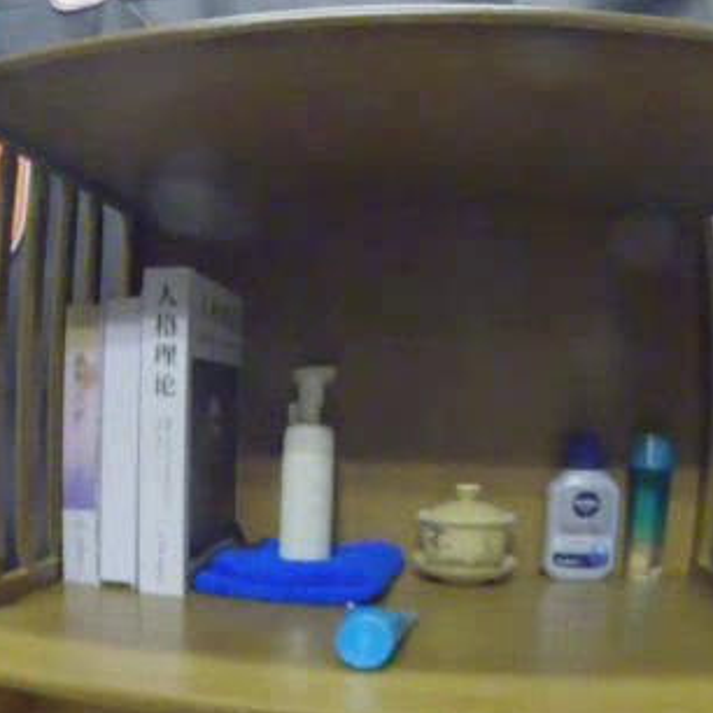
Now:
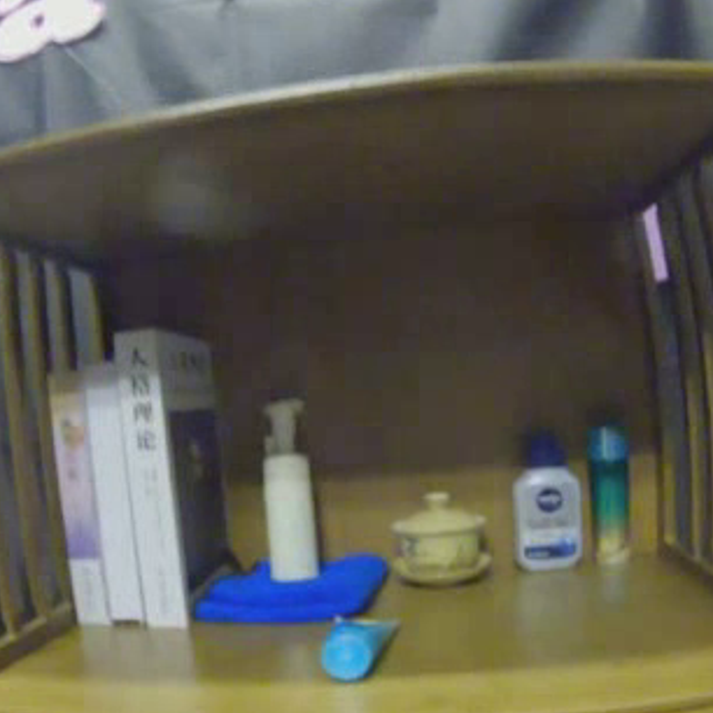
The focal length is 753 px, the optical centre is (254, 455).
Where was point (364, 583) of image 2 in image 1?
[380, 571]
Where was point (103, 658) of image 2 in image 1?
[85, 619]
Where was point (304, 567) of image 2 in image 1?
[315, 548]
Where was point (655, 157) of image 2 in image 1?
out of view
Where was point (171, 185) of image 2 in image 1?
[223, 111]
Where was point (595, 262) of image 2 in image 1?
[658, 261]
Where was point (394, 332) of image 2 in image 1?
[440, 308]
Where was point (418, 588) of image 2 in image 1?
[436, 583]
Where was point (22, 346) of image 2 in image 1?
[43, 276]
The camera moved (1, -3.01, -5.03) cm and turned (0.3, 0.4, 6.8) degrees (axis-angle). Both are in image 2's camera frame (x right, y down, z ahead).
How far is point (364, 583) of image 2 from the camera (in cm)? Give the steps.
Match in image 1: (380, 571)
Lens distortion: too large to triangulate
Depth ~ 62.5 cm
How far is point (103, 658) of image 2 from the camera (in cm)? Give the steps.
Match in image 1: (85, 619)
Lens distortion: too large to triangulate
Depth ~ 52.2 cm
